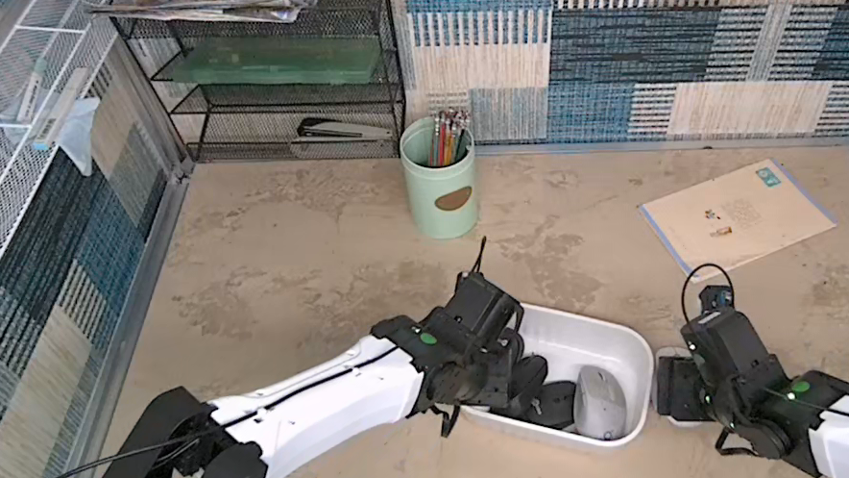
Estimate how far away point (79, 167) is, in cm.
78.8
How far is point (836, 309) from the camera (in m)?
1.03
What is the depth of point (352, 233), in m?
1.13
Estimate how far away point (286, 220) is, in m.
1.15
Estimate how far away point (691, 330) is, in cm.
71.2
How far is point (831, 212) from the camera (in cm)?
114.0
